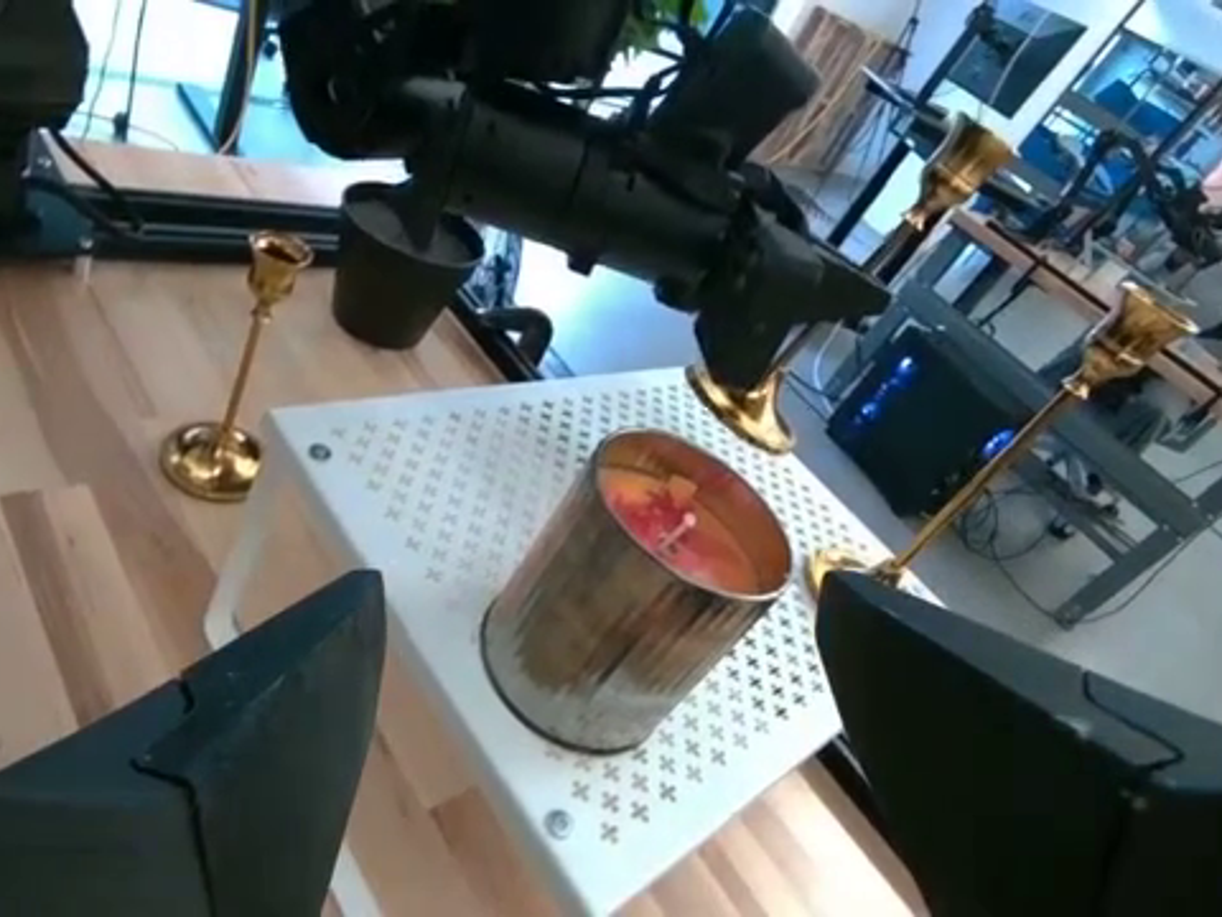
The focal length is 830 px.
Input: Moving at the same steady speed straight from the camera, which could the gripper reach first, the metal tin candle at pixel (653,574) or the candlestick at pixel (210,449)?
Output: the metal tin candle
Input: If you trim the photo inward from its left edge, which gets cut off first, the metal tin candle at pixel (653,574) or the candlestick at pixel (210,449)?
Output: the candlestick
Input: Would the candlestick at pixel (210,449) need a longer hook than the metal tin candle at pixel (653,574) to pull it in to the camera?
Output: yes
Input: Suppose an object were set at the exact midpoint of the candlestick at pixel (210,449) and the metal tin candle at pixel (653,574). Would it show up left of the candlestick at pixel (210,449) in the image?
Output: no
